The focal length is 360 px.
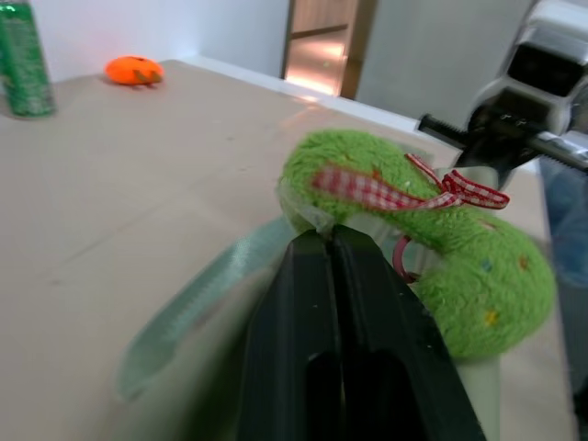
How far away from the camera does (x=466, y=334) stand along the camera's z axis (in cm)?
8.8

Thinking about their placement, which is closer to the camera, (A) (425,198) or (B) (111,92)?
(A) (425,198)

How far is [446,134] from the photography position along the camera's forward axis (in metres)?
0.28

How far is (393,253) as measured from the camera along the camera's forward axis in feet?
0.34

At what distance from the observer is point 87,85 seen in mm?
594

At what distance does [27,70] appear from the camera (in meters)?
0.44

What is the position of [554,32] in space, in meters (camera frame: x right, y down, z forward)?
(0.151, -0.111, 0.207)

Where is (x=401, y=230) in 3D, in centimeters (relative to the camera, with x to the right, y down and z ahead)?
(3.0, 0.2, 10.2)

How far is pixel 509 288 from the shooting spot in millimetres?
89

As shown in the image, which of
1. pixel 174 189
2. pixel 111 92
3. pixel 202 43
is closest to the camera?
pixel 174 189

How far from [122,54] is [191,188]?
44.7 cm

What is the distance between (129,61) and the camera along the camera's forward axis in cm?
60.7

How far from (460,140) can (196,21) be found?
2.471ft

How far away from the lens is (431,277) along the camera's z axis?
9.3cm

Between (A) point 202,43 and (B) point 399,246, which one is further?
(A) point 202,43

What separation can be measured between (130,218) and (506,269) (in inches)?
13.07

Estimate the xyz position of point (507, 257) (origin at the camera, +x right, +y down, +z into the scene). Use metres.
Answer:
(0.055, 0.009, 0.093)

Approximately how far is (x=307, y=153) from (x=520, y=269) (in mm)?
64

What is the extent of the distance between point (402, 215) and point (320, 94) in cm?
72.0

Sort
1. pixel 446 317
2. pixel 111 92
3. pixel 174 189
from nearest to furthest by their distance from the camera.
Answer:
pixel 446 317, pixel 174 189, pixel 111 92

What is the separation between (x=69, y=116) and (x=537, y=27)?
541 millimetres

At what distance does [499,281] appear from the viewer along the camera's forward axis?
8.9 centimetres
